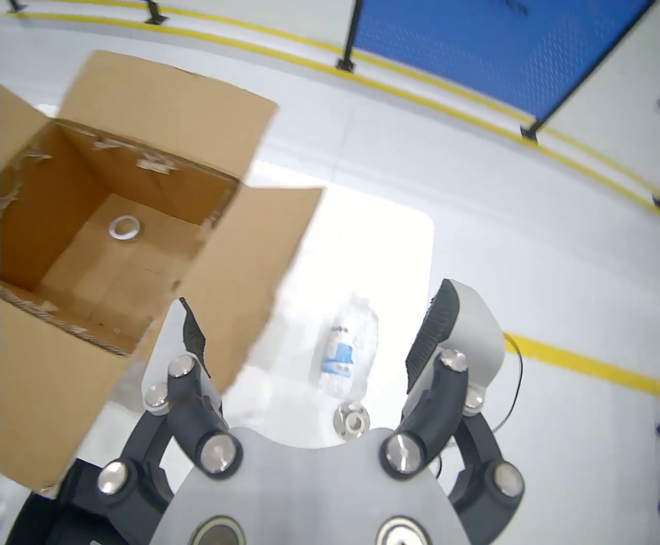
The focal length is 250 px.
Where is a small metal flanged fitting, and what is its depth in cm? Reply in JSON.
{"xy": [351, 420], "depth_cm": 36.8}
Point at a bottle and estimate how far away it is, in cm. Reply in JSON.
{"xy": [351, 347], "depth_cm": 37.3}
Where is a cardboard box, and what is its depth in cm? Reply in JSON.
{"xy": [154, 142], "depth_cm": 32.2}
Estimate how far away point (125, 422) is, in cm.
34.3
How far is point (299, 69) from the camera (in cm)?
171.5
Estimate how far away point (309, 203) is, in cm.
28.2
